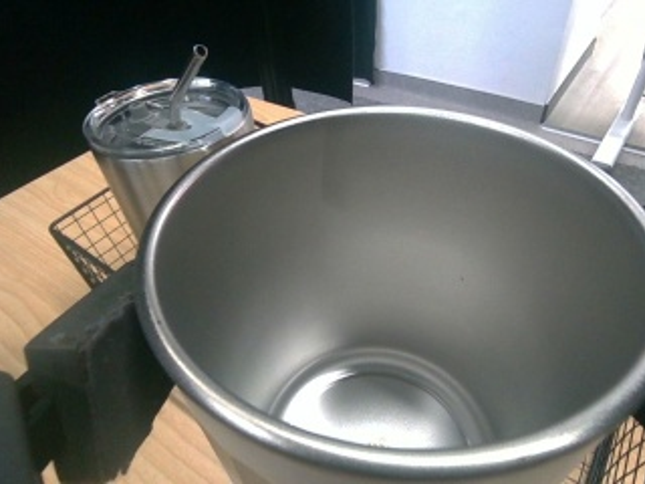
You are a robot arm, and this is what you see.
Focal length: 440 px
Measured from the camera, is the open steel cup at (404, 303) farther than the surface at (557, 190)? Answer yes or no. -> yes
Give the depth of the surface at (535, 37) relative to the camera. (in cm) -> Looks like 157.7 cm.
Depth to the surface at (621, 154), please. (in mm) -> 1540 mm or so.
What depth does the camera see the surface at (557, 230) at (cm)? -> I'd say 9.1 cm.
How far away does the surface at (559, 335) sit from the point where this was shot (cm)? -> Somewhere near 9.0 cm.
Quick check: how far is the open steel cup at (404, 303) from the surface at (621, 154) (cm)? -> Around 180.4 cm.
